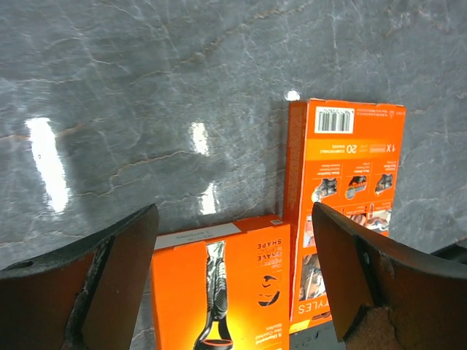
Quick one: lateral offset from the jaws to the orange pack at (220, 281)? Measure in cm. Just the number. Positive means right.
-1.0

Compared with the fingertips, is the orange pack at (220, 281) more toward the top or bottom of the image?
bottom

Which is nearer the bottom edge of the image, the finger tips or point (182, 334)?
point (182, 334)

